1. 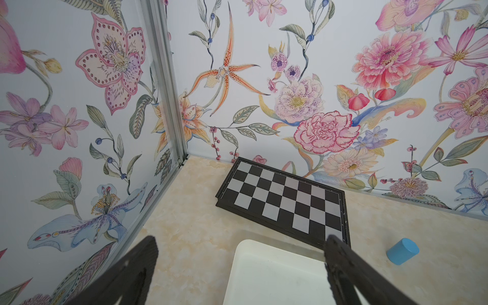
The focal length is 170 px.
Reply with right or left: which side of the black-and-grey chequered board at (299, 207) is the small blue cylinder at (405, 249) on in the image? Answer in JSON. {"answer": "right"}
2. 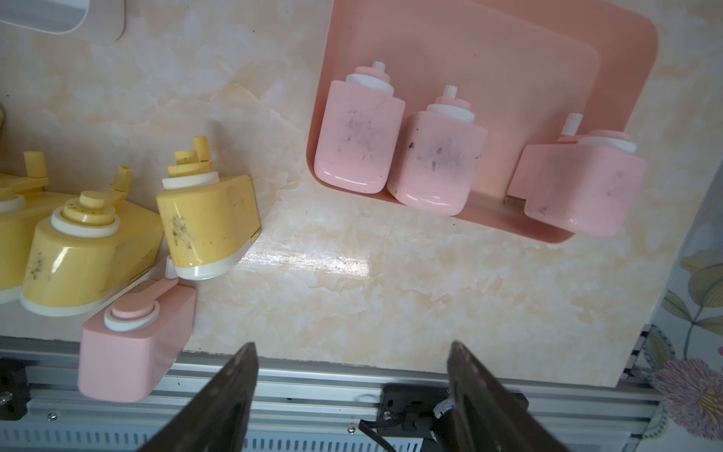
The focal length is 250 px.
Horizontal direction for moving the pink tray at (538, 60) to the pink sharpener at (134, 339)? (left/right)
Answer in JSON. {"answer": "left"}
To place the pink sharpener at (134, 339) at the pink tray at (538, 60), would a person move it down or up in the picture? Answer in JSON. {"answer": "up"}
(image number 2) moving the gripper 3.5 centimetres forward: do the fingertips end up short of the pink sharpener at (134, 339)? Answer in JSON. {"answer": true}
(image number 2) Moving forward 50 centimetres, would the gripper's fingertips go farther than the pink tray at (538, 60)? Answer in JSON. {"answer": true}
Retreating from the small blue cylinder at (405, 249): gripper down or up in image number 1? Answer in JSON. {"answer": "up"}
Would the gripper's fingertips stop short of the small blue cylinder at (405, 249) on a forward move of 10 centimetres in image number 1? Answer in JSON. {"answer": true}
